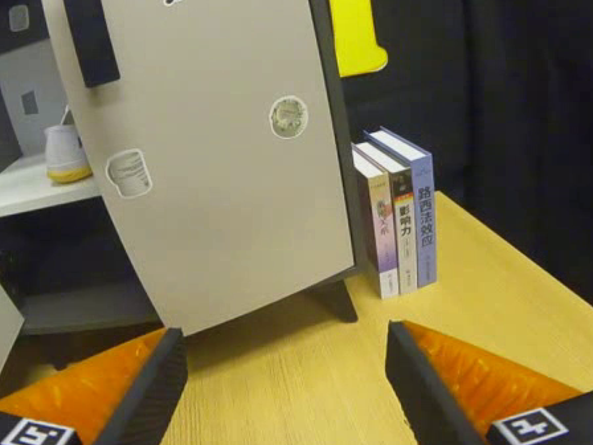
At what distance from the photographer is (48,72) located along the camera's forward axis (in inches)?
22.78

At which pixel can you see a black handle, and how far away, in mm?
(85,7), 248 mm

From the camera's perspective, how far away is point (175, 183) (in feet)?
1.23

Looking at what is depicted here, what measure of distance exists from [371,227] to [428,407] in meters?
0.52

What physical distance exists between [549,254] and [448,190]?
36.5 cm

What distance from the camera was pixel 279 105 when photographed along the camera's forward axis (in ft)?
1.30

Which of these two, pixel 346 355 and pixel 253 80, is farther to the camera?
pixel 346 355

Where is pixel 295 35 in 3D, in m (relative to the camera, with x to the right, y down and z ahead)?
(0.001, -0.204, 0.369)

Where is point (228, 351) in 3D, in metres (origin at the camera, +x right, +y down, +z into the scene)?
(-0.097, 0.222, 0.598)

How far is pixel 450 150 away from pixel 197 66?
89.5cm

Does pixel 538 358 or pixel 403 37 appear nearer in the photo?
pixel 538 358

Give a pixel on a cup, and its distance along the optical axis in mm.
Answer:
(65, 154), 426 mm

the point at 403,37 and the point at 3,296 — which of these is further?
the point at 403,37

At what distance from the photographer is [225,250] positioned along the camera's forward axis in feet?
1.43

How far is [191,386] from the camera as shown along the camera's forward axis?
0.54 meters

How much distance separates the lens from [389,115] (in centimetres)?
94.9

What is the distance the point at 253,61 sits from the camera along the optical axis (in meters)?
0.36

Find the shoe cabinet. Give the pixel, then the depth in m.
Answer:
(28,194), 0.436 m

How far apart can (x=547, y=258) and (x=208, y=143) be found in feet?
3.25

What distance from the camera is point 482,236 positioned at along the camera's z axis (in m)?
0.74
